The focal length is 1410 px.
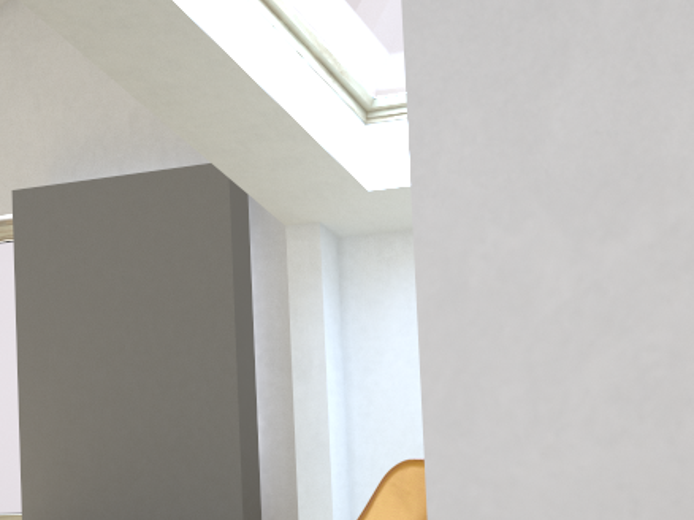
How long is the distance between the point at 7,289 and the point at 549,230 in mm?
9369

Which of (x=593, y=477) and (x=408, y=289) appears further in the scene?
(x=408, y=289)

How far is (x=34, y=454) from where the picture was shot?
29.2ft

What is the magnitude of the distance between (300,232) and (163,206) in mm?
1564

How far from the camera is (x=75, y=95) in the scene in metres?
9.32

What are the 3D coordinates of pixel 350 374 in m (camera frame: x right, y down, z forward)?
(0.03, 0.59, 7.20)

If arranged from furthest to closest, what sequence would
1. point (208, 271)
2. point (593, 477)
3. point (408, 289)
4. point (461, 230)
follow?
point (208, 271) → point (408, 289) → point (461, 230) → point (593, 477)

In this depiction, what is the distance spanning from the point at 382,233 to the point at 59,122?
121 inches

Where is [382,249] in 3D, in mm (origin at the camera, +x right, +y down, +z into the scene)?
(185, -51, 7149)

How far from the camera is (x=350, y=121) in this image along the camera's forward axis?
263 inches

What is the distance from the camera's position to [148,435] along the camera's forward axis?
27.8 ft

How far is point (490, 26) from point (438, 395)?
20 centimetres

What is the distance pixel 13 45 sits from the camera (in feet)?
31.5

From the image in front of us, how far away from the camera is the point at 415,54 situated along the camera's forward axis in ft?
2.50

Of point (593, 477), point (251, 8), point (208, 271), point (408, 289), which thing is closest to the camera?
point (593, 477)

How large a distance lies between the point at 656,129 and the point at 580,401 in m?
0.14

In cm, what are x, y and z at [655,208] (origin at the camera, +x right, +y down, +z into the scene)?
(15, -3, 69)

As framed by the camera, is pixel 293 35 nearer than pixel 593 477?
No

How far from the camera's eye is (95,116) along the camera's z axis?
30.3 ft

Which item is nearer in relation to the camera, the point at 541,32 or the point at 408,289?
the point at 541,32

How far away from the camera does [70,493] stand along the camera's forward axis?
8.73 metres

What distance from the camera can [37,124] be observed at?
31.0 feet

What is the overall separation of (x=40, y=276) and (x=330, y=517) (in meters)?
2.88
